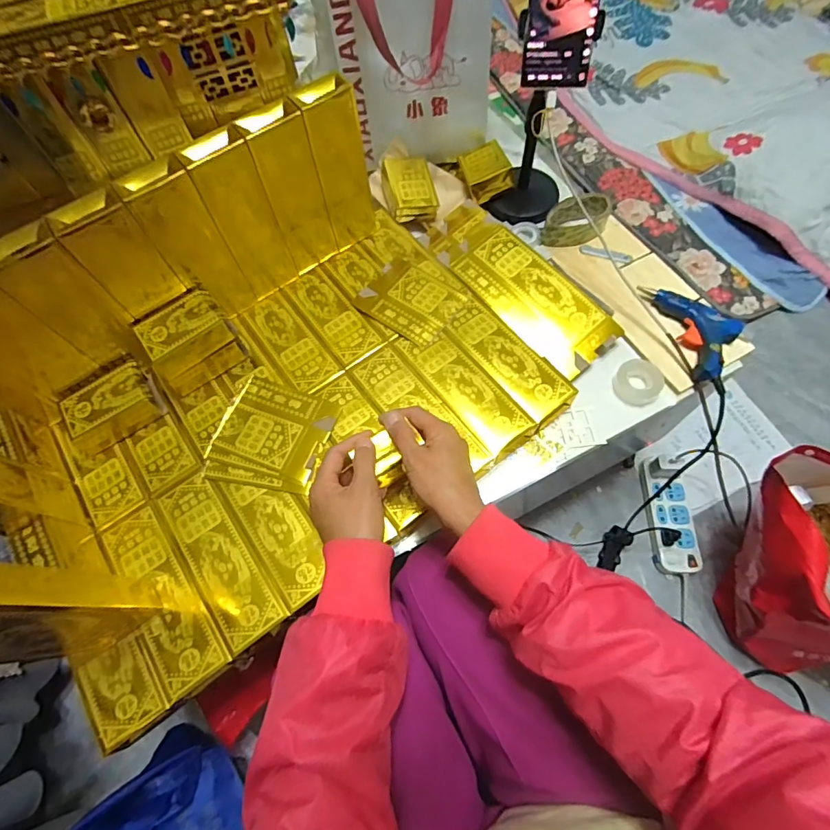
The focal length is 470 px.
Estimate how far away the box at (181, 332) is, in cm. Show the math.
Endpoints: (144, 355), (220, 311)
True size ≈ 10.4 cm
Size in the image = sqrt((220 - 144)^2 + (355 - 311)^2) = 88 px
Depth = focal length * true size / size in the image = 470 * 10.4 / 88 = 55.5 cm
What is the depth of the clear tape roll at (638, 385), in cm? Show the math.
Endpoints: (612, 382), (664, 382)
True size ≈ 6.4 cm
Size in the image = 664 - 612 = 52 px
Depth = focal length * true size / size in the image = 470 * 6.4 / 52 = 57.8 cm
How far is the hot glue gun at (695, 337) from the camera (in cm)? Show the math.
Endpoints: (638, 289), (738, 337)
True size ≈ 13.8 cm
Size in the image = sqrt((738 - 638)^2 + (337 - 289)^2) = 111 px
Depth = focal length * true size / size in the image = 470 * 13.8 / 111 = 58.4 cm
